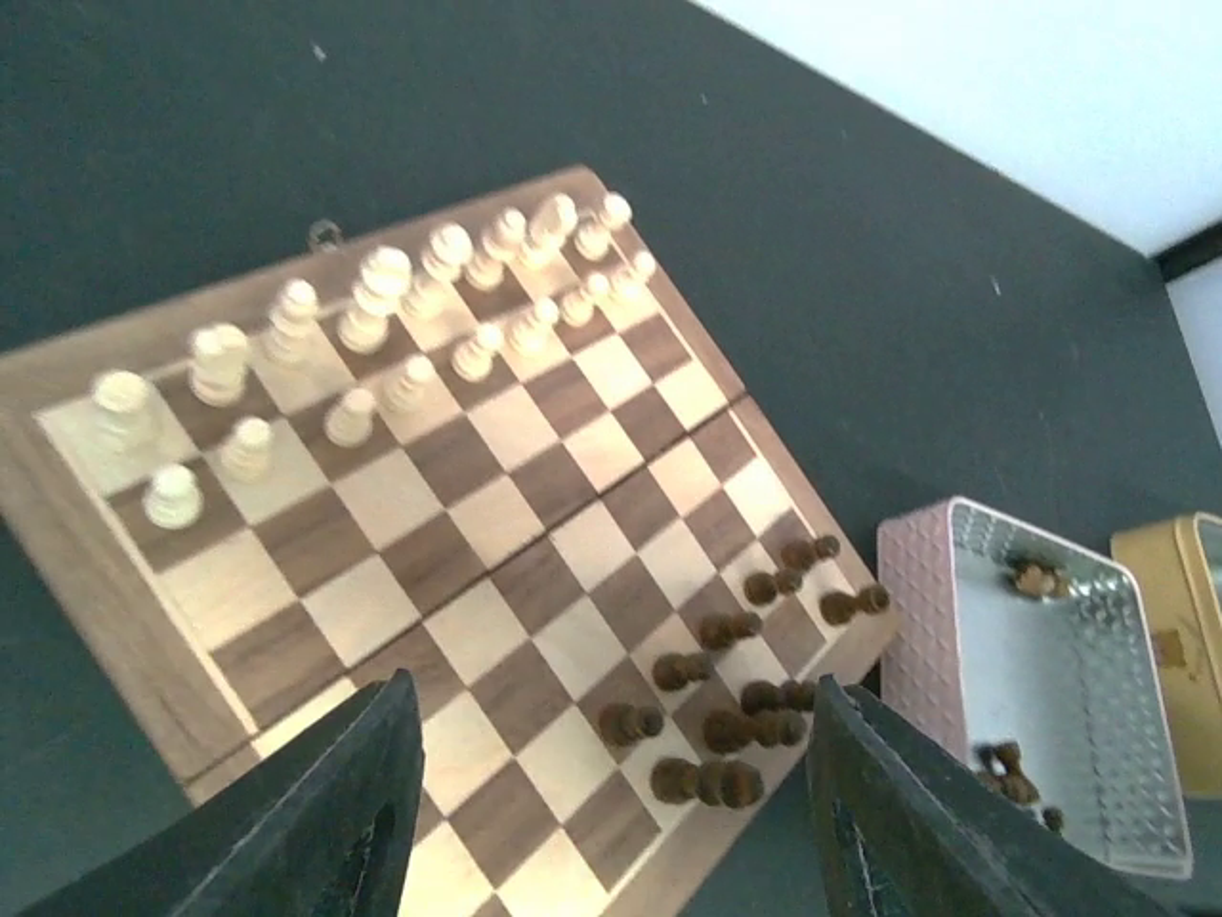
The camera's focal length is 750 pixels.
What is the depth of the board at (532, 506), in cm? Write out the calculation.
Real size: about 28.5 cm
Edge pixels: (161, 752), (733, 374)
Size in the image = sqrt((733 - 161)^2 + (752 - 374)^2) = 686 px
Depth = focal length * real size / size in the image = 750 * 28.5 / 686 = 31.2 cm
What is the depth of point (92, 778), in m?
0.227
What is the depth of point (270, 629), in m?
0.242
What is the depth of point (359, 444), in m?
0.277
